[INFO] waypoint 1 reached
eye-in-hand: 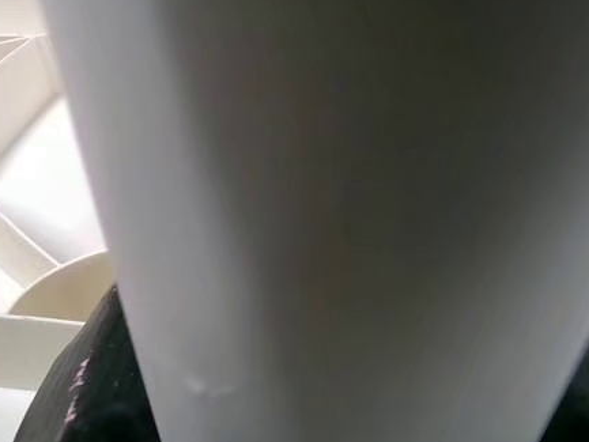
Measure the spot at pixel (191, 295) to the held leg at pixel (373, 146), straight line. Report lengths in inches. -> 1.0 inches
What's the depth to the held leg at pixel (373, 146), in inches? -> 1.9 inches
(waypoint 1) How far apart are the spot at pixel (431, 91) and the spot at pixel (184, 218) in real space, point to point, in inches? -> 1.1 inches
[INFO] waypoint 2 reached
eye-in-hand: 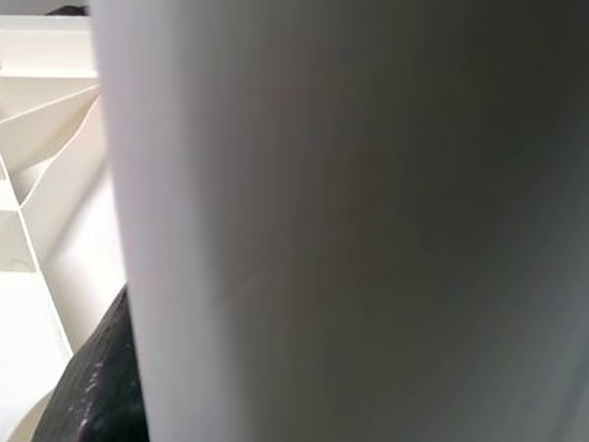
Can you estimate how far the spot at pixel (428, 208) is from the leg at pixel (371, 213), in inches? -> 0.2 inches
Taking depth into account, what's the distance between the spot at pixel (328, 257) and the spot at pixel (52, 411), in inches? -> 1.5 inches
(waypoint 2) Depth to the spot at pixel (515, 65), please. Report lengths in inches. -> 1.8 inches
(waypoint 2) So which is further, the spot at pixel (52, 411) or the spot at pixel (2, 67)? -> The spot at pixel (2, 67)
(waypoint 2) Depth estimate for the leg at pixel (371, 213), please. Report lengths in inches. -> 2.0 inches
